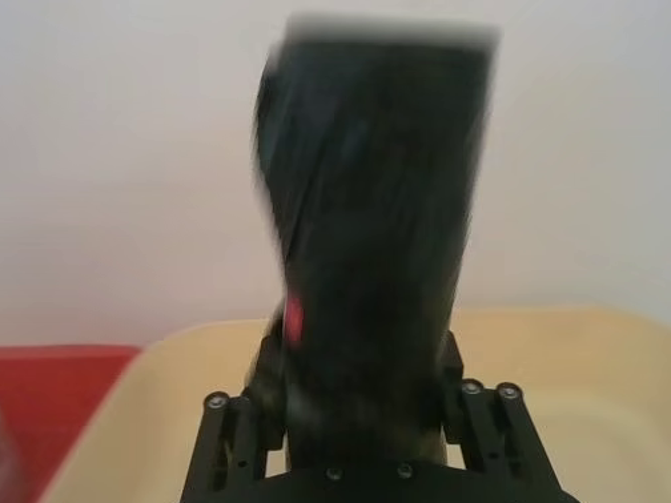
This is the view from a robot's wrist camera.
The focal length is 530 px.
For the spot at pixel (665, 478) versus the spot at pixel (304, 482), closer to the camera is the spot at pixel (304, 482).
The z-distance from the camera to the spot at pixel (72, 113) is 14.8 in.
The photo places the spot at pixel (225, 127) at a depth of 15.0 in.
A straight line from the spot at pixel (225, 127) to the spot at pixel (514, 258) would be 9.8 in long.
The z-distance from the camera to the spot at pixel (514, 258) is 16.7 in.
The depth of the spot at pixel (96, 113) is 14.8 in.
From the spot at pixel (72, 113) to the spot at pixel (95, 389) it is 7.8 in.
